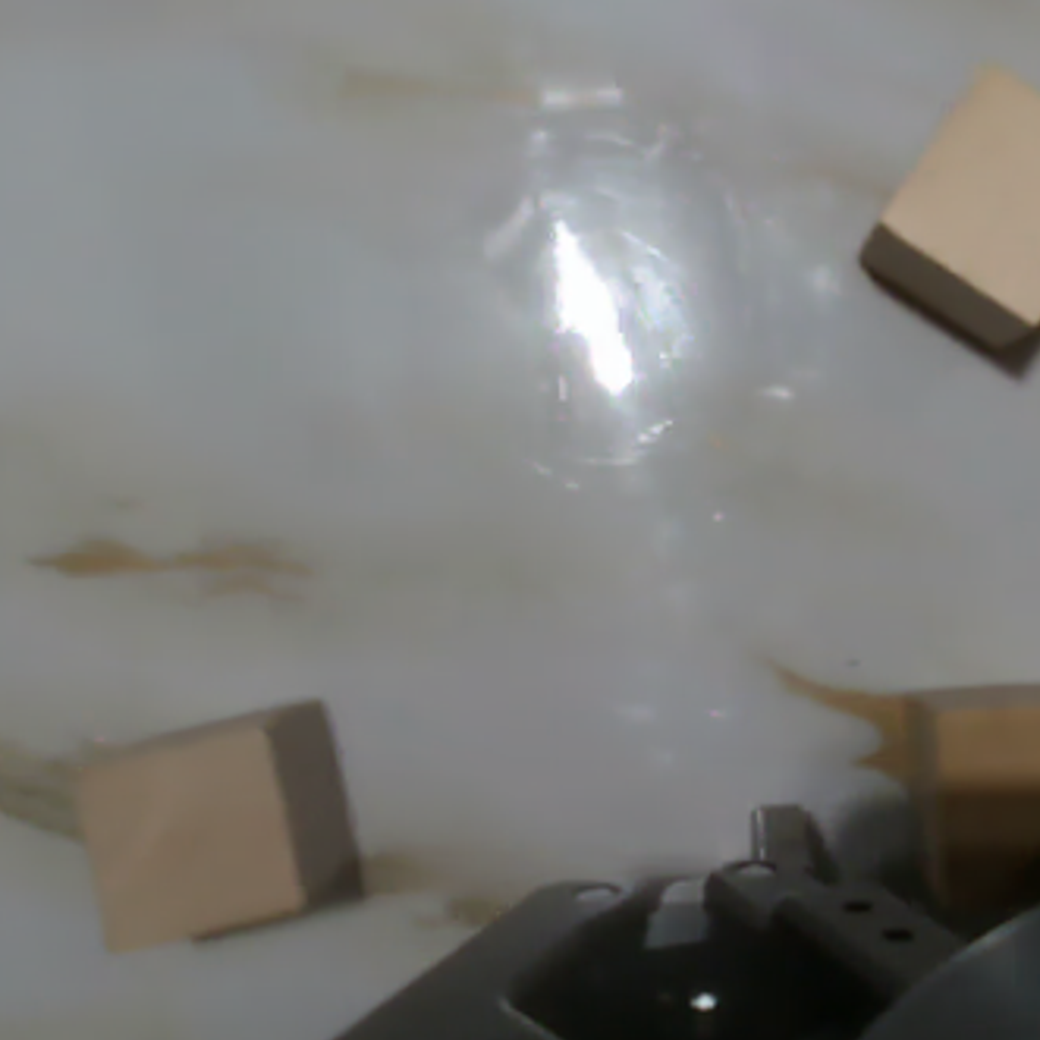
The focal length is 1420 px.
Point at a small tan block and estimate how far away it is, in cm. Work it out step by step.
Pixel: (218, 824)
Opposite edges: (90, 856), (345, 798)
Apparent size = √((345 − 90)² + (856 − 798)²) = 262 px
Actual size ≈ 3.9 cm
Distance from the camera = focal length × actual size / apparent size = 1420 × 3.9 / 262 = 21.1 cm
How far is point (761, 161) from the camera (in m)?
0.24
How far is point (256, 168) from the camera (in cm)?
24.4
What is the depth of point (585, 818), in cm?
24.1
